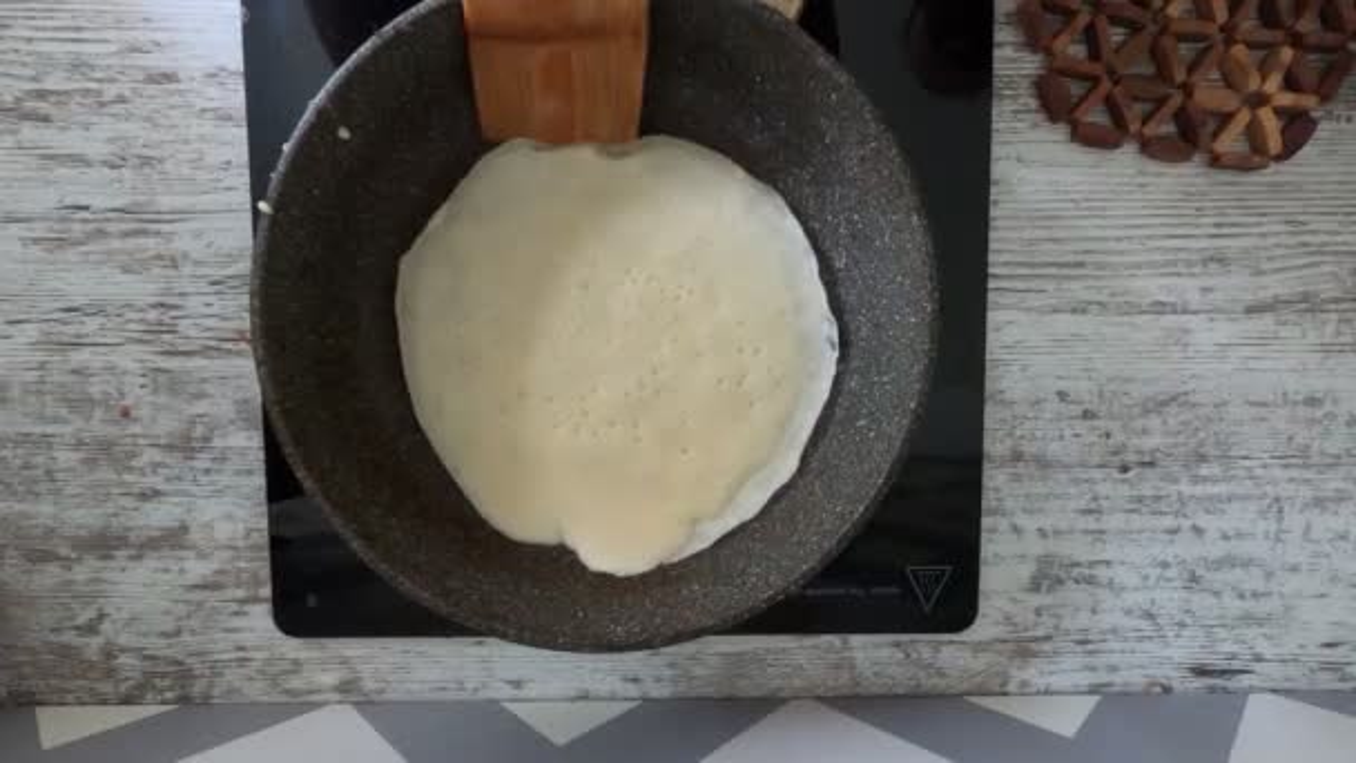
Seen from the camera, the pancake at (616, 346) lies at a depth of seventy-two centimetres.
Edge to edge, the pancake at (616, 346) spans eighteen centimetres.
